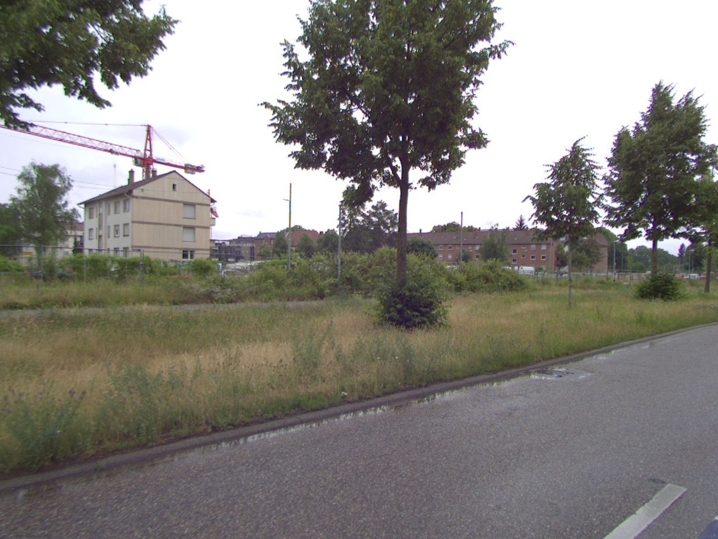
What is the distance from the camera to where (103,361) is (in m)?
7.99

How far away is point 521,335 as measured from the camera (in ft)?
35.6

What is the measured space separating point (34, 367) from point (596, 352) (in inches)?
394

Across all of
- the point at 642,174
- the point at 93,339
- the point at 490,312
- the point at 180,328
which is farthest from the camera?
the point at 642,174

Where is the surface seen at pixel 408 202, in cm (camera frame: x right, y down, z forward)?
(129, -169, 1320)

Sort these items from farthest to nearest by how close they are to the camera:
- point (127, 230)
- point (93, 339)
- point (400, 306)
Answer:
point (127, 230), point (400, 306), point (93, 339)

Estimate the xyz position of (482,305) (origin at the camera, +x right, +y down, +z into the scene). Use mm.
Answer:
(4749, 1357, 19450)

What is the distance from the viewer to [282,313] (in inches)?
540

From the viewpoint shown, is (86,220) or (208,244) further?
(86,220)

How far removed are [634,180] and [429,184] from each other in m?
16.5

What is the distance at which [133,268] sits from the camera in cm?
3596

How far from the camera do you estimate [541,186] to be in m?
20.2

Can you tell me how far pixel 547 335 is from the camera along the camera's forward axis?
11.0 meters

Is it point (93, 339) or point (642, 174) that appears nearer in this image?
point (93, 339)

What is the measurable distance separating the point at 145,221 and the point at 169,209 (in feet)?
10.8

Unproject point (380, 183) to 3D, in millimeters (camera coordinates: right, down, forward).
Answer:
(583, -2325, 14021)

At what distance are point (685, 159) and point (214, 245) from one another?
51781 millimetres

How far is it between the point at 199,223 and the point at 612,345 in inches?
2244

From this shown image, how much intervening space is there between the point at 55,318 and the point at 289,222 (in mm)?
34418

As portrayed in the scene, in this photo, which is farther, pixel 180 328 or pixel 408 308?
pixel 408 308

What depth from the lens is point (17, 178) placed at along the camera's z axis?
162ft

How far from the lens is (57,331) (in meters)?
9.67

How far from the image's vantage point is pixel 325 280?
23.0 metres
